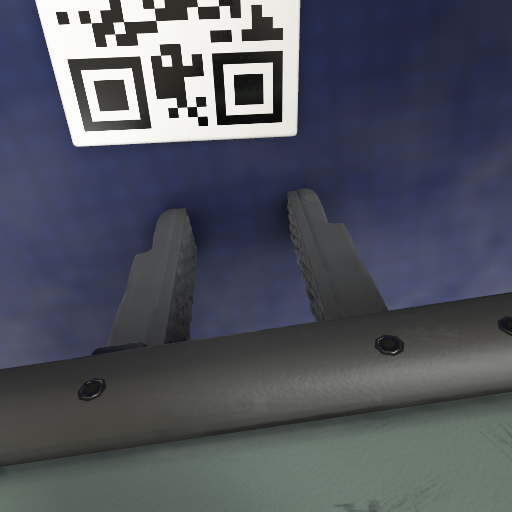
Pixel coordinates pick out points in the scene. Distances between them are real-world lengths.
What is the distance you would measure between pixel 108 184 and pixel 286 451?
0.122 m

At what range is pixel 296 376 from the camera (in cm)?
6.8

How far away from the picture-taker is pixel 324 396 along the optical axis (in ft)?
0.211

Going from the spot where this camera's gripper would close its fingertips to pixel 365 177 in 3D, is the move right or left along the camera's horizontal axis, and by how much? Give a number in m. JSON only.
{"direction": "right", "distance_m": 0.046}

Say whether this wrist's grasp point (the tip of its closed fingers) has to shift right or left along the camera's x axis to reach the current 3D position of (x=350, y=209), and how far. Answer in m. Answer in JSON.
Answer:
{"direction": "right", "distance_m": 0.042}

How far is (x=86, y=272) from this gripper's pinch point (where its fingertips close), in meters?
0.066

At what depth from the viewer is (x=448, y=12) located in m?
0.130

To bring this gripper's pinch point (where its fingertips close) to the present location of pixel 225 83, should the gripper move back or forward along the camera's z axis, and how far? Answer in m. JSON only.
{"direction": "back", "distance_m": 0.030}

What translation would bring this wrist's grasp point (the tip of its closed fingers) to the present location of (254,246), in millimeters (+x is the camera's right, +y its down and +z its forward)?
(5, 9, 6)

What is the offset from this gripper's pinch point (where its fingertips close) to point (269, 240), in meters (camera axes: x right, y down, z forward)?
(0.011, 0.007, 0.005)

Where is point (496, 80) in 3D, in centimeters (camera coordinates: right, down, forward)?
(8.0, -5.8, 14.1)

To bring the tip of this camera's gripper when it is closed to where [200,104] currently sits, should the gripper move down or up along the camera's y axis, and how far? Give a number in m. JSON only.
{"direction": "up", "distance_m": 0.036}

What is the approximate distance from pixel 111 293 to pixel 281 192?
0.270 ft

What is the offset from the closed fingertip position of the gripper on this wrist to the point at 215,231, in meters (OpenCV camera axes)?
(-0.010, 0.003, 0.002)

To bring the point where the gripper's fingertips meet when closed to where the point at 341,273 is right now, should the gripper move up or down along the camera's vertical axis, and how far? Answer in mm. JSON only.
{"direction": "down", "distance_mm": 17}

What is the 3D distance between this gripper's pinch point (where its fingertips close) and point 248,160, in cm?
2.5

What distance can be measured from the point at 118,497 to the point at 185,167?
114 mm

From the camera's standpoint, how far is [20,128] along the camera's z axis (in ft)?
0.458

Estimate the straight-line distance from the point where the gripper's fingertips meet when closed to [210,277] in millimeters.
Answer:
29

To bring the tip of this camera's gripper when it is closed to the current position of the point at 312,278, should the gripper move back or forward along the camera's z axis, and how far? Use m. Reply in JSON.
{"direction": "back", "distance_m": 0.049}
